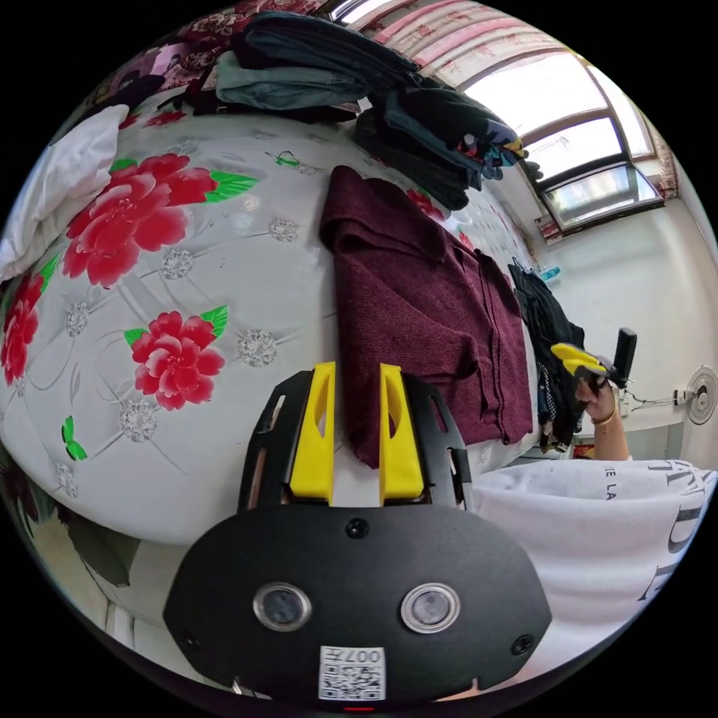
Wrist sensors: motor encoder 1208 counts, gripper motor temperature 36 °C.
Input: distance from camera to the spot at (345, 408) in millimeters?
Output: about 221 mm
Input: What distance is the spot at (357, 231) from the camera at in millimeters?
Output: about 246 mm
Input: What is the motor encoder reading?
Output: 1208 counts
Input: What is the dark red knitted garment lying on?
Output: The white surface with red flowers
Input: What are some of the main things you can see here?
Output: Clothes, a flowered bed surface, a window, a fan and yellow-tipped grippers
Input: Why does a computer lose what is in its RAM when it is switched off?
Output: Ordinary RAM needs constant power to hold its data, so the contents vanish when the power goes off.
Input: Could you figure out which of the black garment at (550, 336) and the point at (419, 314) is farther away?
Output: the black garment
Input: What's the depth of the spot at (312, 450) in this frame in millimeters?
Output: about 73 mm
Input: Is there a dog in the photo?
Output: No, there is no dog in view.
